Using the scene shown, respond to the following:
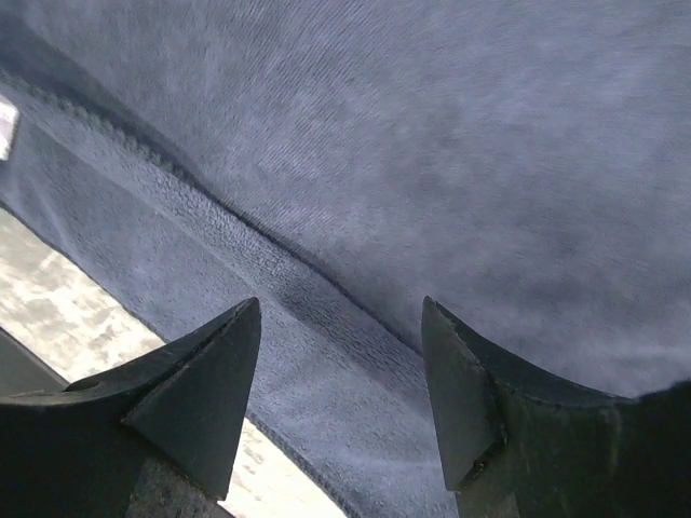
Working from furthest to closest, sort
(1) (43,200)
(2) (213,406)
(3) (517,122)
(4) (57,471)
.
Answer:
(1) (43,200) > (3) (517,122) > (2) (213,406) > (4) (57,471)

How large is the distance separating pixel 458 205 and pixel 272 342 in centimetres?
10.6

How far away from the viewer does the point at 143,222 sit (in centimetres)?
18.3

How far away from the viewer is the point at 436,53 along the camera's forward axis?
0.443ft

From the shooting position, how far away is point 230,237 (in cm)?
17.4

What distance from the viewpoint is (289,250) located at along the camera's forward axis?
0.566ft

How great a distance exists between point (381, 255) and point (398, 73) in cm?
6.5

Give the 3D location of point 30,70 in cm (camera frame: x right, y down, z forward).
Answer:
(-12.7, -7.3, 16.5)

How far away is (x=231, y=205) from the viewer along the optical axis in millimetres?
169

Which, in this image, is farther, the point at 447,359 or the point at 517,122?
the point at 517,122

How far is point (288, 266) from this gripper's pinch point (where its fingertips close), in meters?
0.04

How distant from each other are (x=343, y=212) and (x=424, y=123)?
43 mm

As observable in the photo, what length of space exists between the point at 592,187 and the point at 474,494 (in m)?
0.11

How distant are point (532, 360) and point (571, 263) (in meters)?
0.04

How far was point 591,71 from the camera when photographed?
0.422 ft

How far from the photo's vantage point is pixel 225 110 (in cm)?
15.4

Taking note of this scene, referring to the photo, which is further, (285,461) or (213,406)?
(285,461)

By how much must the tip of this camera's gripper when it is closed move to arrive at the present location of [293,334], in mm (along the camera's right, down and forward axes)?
(-22, 16, 43)

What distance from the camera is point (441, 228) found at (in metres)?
0.15

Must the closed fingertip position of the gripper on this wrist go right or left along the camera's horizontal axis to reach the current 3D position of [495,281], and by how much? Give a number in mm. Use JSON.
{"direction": "right", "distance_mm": 59}

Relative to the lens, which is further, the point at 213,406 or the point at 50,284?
the point at 50,284

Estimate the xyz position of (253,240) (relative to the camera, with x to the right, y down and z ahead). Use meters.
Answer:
(-0.041, -0.007, 0.173)

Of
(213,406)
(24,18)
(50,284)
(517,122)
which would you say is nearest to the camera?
(213,406)

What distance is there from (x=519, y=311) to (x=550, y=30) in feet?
0.32

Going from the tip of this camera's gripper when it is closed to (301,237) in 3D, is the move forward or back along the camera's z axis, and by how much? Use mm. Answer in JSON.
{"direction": "forward", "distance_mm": 19}

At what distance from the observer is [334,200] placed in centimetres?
15.8

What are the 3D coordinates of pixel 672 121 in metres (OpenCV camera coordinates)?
(0.098, -0.042, 0.129)
